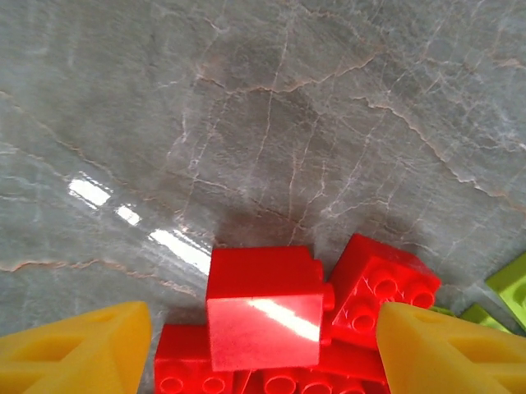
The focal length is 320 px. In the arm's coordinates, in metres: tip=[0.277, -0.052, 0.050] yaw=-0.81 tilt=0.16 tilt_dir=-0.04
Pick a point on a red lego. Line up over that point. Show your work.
Red lego: pixel (265, 308)
Spot straight below the gripper: (259, 296)
Gap right in the image ≈ 0.002 m
Gap up in the image ≈ -0.004 m
Image right, in the arm's axes = (cos(yaw), sin(yaw)) = (cos(-0.81), sin(-0.81)) = (0.689, -0.724)
Image up, in the arm's axes = (-sin(yaw), cos(yaw)) = (0.724, 0.689)
Move = gap right * image right + gap up * image up = 0.002 * (0.689, -0.724) + (-0.004) * (0.724, 0.689) = (-0.002, -0.004) m
Target = tip + move = (0.277, -0.052) + (-0.002, -0.004) = (0.275, -0.056) m
Distance to move = sqrt((-0.002)^2 + (-0.004)^2) = 0.004 m
Already lined up (within 0.02 m)? 0.004 < 0.02, so yes
